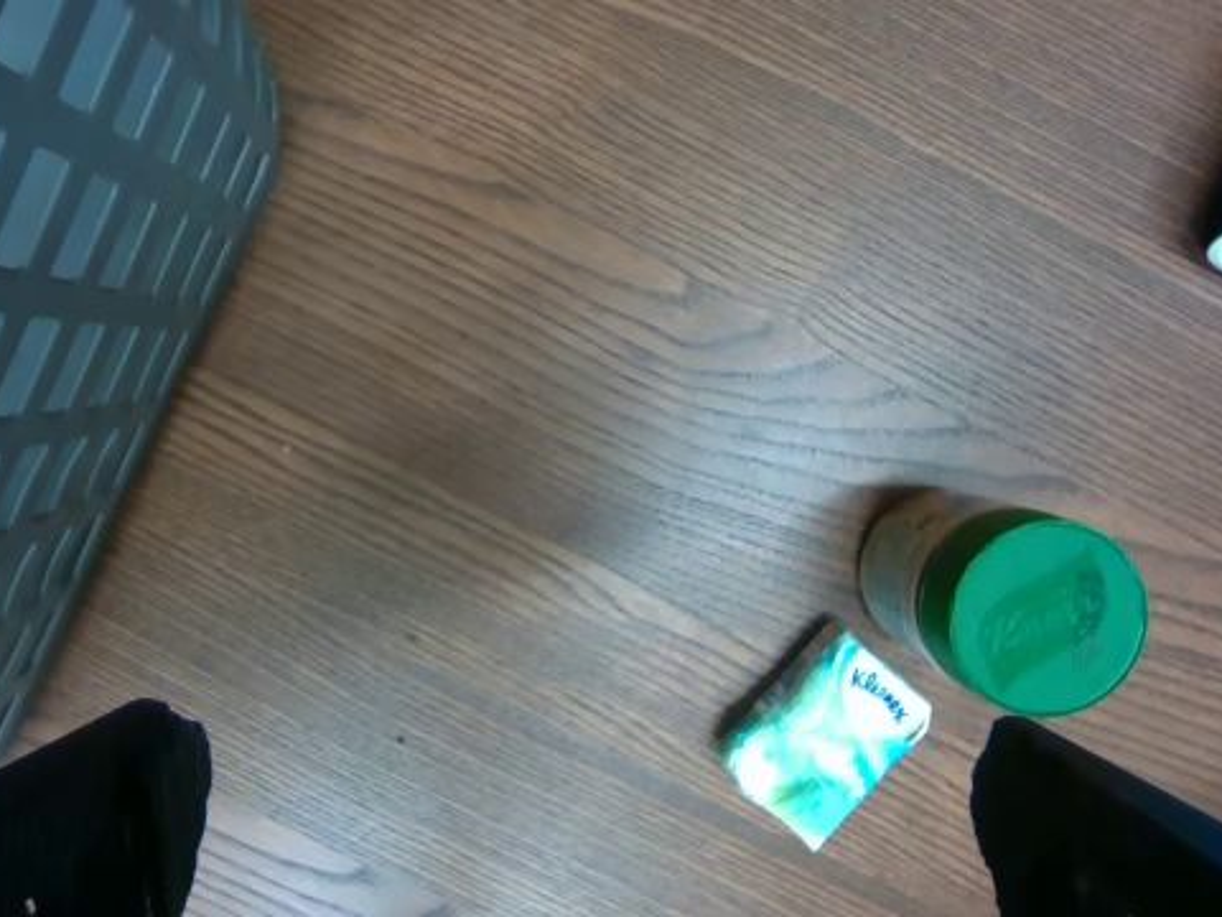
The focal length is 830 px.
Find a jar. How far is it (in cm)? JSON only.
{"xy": [1004, 589], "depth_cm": 26.2}
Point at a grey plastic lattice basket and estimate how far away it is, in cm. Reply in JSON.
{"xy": [21, 143], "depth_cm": 16.1}
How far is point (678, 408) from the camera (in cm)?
34.1
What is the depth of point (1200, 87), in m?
0.335
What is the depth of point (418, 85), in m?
0.330
